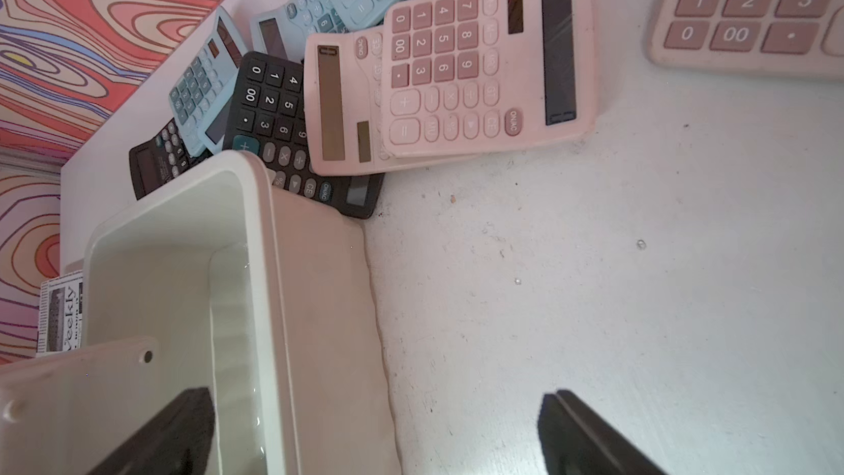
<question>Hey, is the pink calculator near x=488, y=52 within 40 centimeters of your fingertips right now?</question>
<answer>yes</answer>
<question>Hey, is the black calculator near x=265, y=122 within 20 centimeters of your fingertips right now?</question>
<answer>no</answer>
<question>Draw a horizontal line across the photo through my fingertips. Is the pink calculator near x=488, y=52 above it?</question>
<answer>yes</answer>
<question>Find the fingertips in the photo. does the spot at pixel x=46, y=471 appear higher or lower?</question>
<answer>lower</answer>
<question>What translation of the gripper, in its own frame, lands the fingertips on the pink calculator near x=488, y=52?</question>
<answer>right by 7.5 centimeters, up by 7.6 centimeters, forward by 21.0 centimeters</answer>
